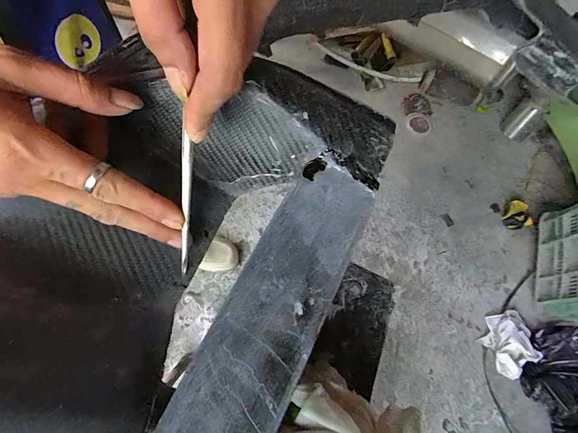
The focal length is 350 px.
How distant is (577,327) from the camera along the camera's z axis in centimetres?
92.1

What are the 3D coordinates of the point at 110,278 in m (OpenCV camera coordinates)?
(-0.111, 0.038, 0.211)

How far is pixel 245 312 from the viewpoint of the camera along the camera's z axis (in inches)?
6.67

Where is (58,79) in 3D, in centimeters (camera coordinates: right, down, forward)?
(-12.5, -7.4, 18.4)

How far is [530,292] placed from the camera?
1.06 metres

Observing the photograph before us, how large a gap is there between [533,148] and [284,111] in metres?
1.47

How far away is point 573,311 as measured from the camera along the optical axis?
91.4 cm

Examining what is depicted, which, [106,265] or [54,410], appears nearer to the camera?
[54,410]

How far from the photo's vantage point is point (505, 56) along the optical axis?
1178 millimetres

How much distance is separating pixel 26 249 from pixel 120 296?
0.06m

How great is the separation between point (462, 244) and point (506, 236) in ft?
0.48

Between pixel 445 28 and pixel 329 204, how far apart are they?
1328 mm

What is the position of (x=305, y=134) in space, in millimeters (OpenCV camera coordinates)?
(10, -50, 215)

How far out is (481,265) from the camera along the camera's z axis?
1.12 meters

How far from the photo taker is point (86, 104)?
196 mm

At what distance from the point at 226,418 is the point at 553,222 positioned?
122.2 centimetres

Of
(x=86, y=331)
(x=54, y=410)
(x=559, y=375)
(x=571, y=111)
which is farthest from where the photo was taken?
(x=571, y=111)

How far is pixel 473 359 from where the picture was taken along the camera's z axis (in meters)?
0.98

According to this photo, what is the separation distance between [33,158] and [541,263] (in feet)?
4.14

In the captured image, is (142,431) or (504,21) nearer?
(142,431)

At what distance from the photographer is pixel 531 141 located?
1436mm

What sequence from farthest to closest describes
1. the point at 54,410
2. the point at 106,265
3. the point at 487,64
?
the point at 487,64, the point at 106,265, the point at 54,410

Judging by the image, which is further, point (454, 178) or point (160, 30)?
point (454, 178)
